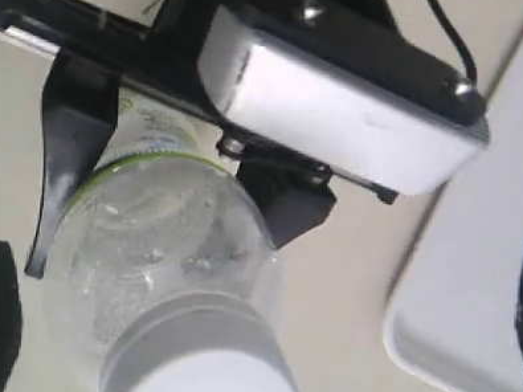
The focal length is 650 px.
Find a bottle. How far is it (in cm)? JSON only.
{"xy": [162, 282], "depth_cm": 15.8}
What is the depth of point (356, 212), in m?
0.41
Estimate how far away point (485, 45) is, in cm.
43.7
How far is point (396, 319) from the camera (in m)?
0.42
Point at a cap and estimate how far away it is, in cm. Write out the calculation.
Location: (196, 376)
Edge pixels: (102, 371), (289, 371)
Apparent size = 289 - 102 = 187 px
True size ≈ 3.8 cm
Distance from the camera = focal length * true size / apparent size = 650 * 3.8 / 187 = 13.2 cm
